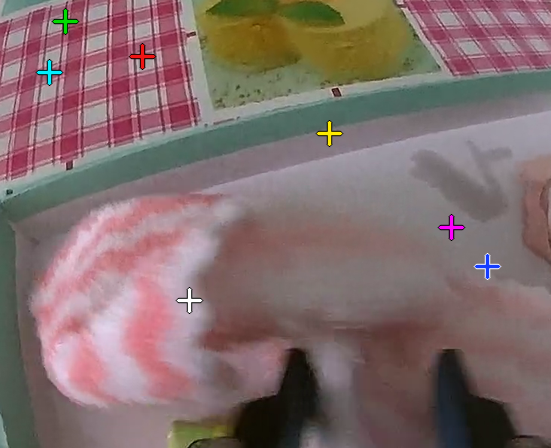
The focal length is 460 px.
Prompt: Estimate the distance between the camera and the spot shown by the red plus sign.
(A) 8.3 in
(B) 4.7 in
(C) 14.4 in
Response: A

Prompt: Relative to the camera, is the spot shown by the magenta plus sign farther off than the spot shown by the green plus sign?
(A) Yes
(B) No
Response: B

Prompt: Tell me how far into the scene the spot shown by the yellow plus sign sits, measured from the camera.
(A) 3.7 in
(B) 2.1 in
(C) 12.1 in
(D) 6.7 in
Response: D

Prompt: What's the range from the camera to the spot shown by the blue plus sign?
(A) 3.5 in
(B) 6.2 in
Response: B

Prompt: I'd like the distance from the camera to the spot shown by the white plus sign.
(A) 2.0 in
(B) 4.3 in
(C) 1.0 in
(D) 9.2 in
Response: B

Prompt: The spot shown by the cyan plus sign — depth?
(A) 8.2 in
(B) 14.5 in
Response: A

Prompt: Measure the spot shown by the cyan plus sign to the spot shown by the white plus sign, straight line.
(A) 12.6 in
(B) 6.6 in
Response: B

